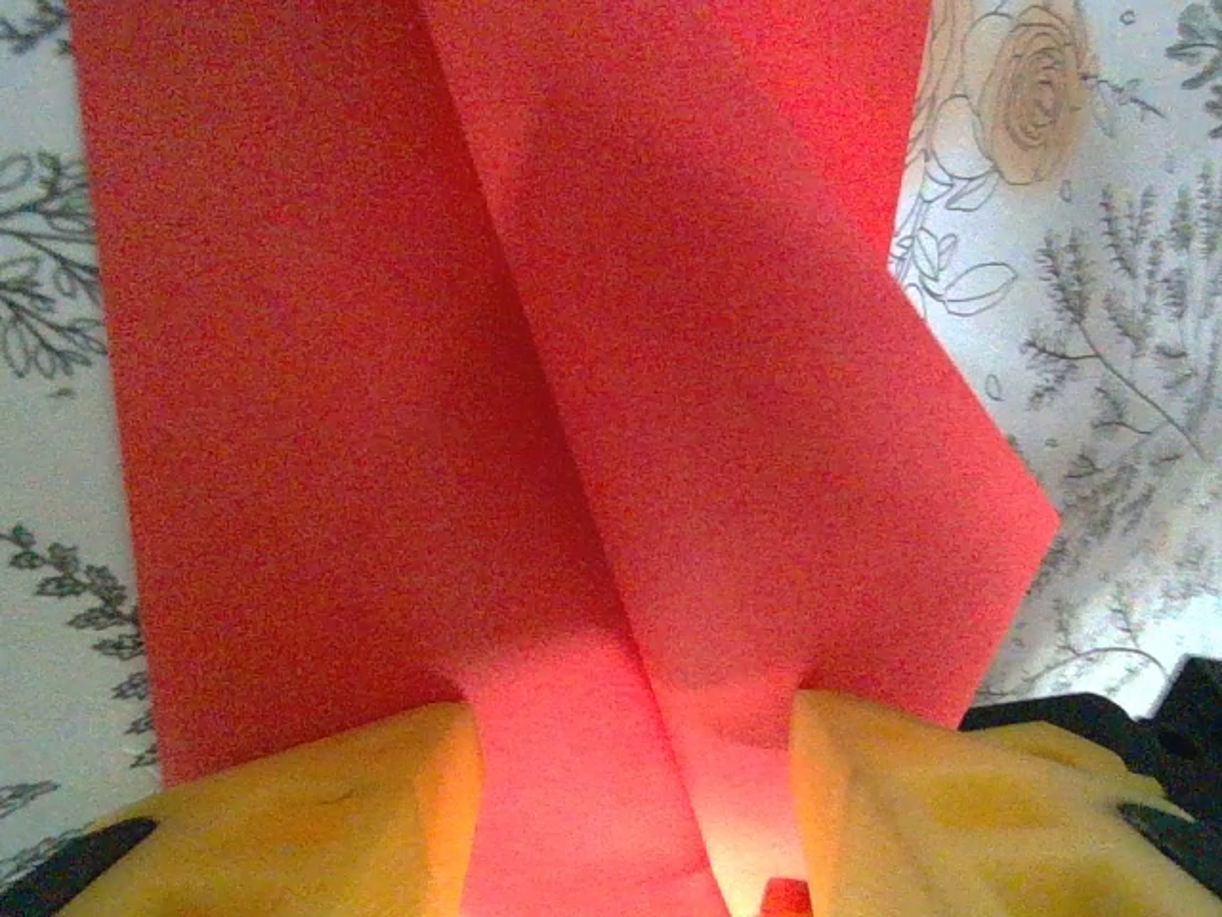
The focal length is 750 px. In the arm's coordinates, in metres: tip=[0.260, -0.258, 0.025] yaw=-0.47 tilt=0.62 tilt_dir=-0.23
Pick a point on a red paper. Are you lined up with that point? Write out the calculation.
Red paper: at (371, 533)
Where the gripper would land if lowered vertically: (594, 698)
Gap right in the picture ~ -0.027 m
Gap up in the picture ~ 0.030 m
Picture right, in the arm's axes = (cos(yaw), sin(yaw)) = (cos(-0.47), sin(-0.47)) = (0.892, -0.453)
Picture up, in the arm's axes = (-sin(yaw), cos(yaw)) = (0.453, 0.892)
Move = gap right * picture right + gap up * picture up = -0.027 * (0.892, -0.453) + 0.030 * (0.453, 0.892) = (-0.010, 0.039) m
Target = tip + move = (0.260, -0.258) + (-0.010, 0.039) = (0.250, -0.219) m
Length of the move = sqrt((-0.010)**2 + 0.039**2) = 0.040 m
Lined up (within 0.02 m)? 0.040 >= 0.02, so no
